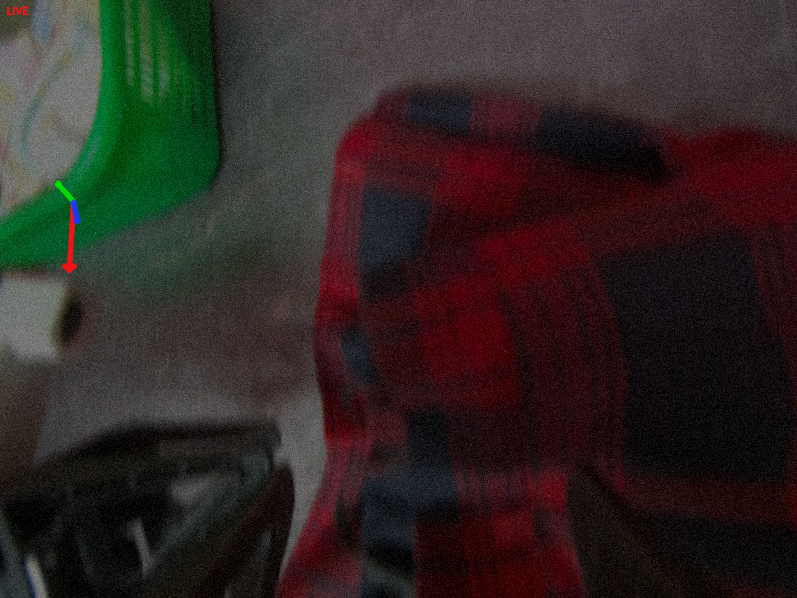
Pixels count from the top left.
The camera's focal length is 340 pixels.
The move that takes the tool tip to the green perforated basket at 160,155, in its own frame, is 18.9 cm to the left, 6.0 cm up and 19.9 cm forward.
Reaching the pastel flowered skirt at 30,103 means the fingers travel 31.4 cm to the left, 9.2 cm up and 24.7 cm forward.
